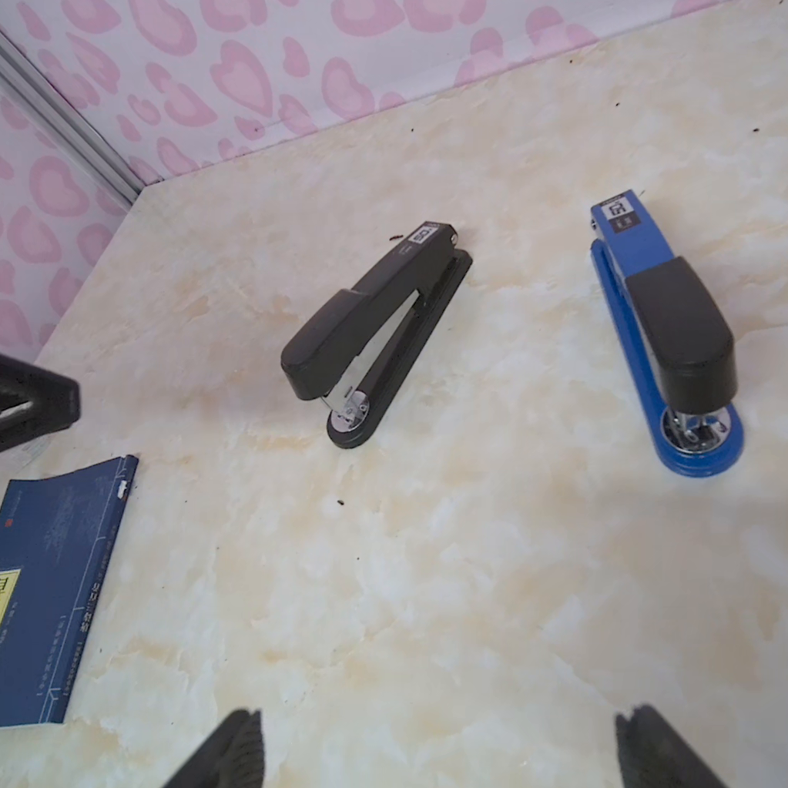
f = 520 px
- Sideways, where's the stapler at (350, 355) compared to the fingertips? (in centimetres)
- left by 4.7 cm
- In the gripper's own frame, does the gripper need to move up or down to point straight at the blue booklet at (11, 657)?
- down
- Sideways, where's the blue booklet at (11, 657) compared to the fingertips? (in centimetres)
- left by 29.7 cm
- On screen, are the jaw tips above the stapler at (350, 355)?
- no
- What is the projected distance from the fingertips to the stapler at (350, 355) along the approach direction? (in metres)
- 0.233 m
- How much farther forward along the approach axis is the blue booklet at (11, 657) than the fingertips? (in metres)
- 0.204 m
